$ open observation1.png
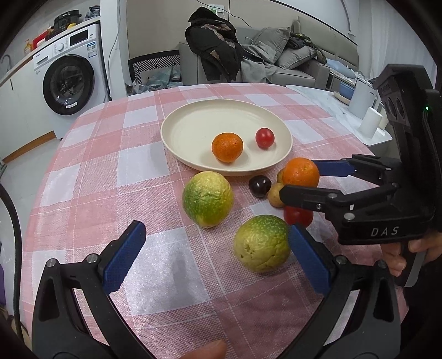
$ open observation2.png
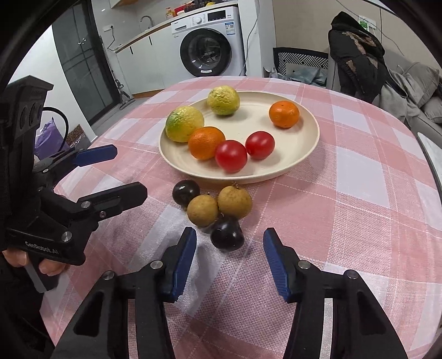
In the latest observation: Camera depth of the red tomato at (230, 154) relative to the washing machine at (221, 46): closer.
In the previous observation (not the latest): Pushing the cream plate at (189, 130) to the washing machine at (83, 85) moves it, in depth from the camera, farther
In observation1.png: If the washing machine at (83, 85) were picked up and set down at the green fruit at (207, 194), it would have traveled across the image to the right.
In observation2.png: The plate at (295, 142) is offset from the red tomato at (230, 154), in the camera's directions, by 78 mm right, 25 mm up and 37 mm forward.
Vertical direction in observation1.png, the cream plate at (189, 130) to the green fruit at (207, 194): down.
